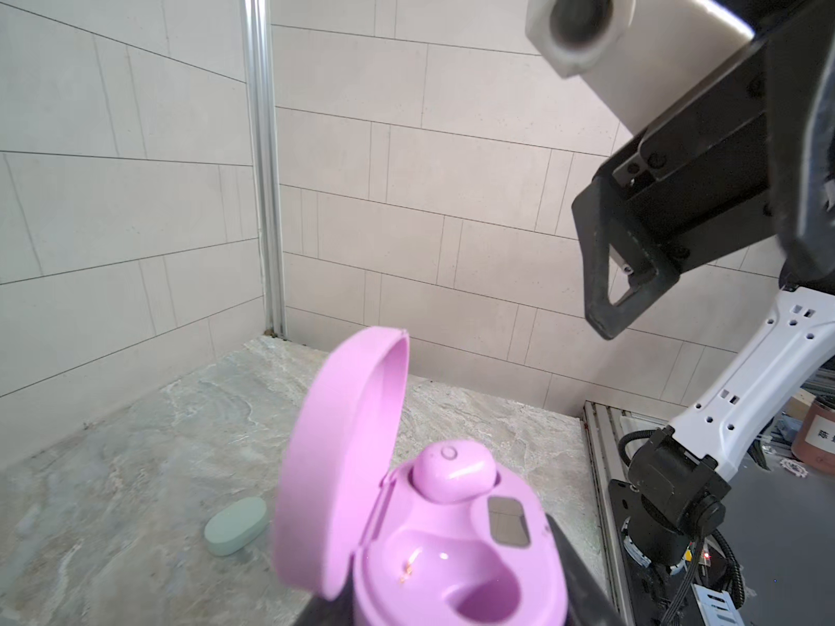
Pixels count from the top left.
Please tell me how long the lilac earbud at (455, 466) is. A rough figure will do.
Approx. 2 cm.

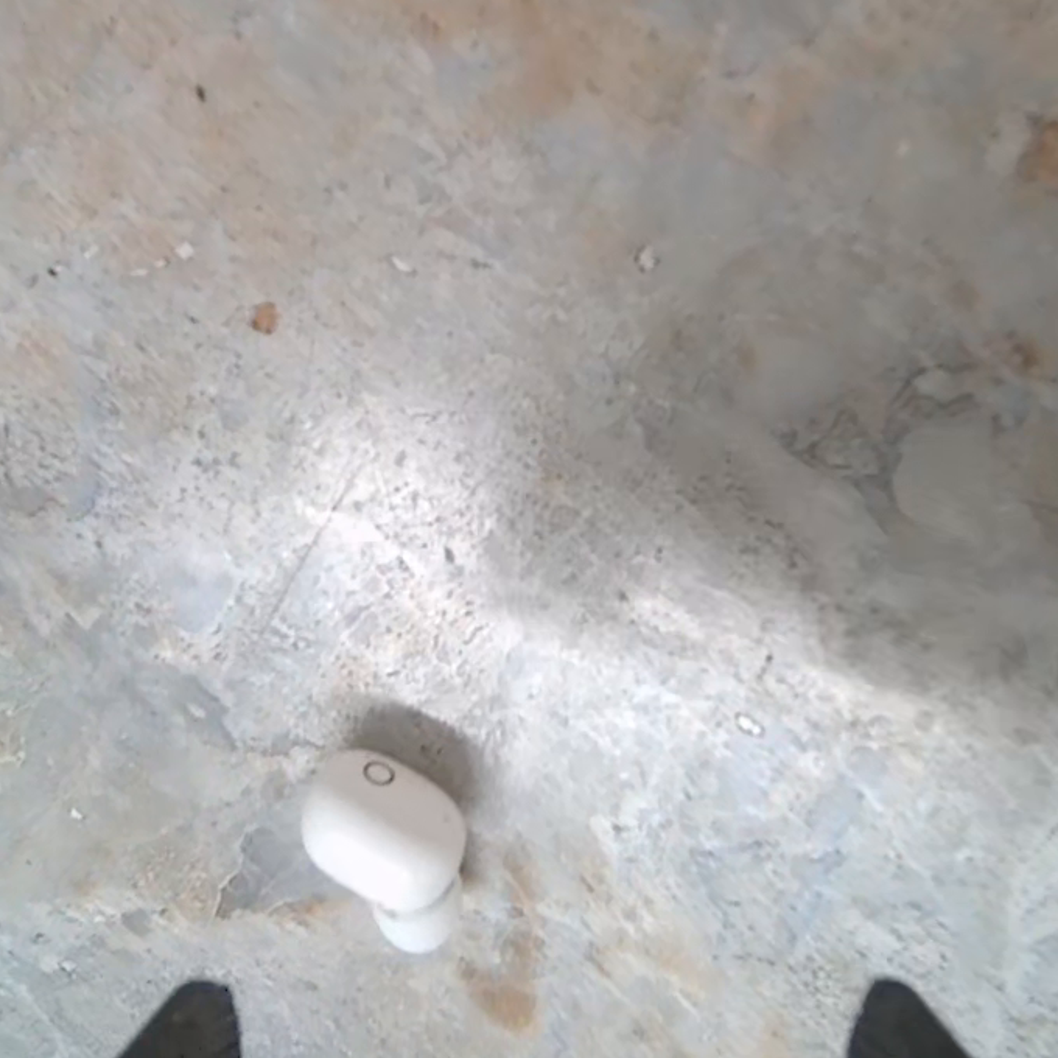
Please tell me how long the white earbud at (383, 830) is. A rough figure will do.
Approx. 3 cm.

